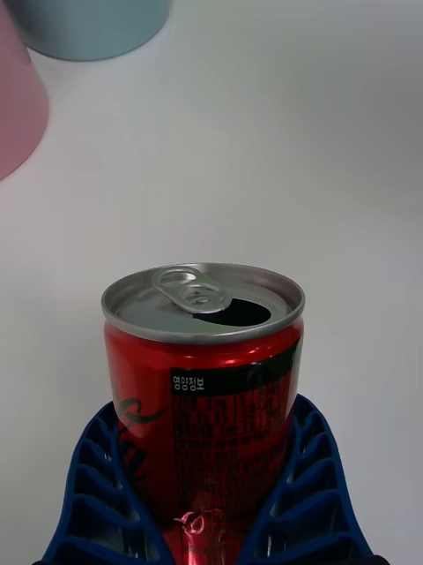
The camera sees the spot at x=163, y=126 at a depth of 27.1cm.
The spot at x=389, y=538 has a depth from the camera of 18.0cm.
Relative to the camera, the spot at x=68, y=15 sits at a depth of 25.7cm.
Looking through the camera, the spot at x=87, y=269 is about 23.3cm away.
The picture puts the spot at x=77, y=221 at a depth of 24.5cm.
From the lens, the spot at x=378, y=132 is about 26.3cm away.
